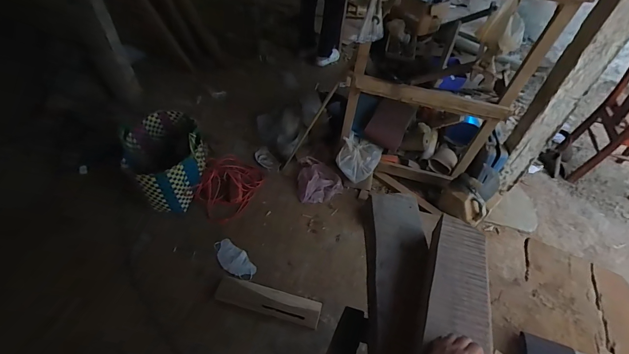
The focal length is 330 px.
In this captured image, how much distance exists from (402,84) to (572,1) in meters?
0.603

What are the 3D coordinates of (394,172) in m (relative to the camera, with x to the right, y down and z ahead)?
(0.453, -0.024, 1.858)

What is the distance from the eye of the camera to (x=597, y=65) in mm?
1328

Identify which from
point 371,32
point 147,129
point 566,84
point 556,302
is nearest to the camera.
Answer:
point 556,302

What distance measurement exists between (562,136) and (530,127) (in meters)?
1.048

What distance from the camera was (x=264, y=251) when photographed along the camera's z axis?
1614 millimetres

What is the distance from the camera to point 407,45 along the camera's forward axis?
67.70 inches

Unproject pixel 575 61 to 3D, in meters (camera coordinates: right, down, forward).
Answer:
(1.084, -0.478, 1.354)

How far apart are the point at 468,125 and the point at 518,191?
546 mm

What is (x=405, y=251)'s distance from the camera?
2.556ft

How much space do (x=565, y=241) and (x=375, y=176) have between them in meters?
1.088

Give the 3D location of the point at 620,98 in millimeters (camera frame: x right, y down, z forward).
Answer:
(1820, -468, 1938)

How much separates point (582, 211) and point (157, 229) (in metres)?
2.442

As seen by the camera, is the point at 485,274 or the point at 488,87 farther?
the point at 488,87

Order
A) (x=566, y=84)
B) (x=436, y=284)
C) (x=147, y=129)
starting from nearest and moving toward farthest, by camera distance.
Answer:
(x=436, y=284) → (x=566, y=84) → (x=147, y=129)

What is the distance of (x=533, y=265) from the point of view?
0.885 m

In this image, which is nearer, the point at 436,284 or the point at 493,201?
the point at 436,284

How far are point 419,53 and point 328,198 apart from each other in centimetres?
90.6

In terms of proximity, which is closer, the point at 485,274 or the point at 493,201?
the point at 485,274

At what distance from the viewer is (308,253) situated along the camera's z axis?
1630 millimetres

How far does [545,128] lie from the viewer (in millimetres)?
1587

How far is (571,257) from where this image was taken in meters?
0.911

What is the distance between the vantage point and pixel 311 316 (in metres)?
1.383
